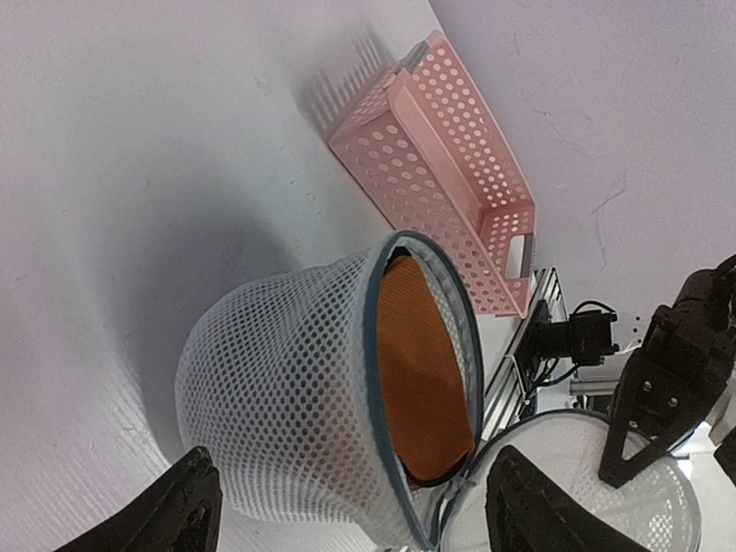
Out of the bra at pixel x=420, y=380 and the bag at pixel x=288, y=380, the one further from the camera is the bra.
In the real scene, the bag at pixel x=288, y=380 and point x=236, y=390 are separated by 3.0 cm, point to point.
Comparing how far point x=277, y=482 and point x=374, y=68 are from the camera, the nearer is point x=277, y=482.
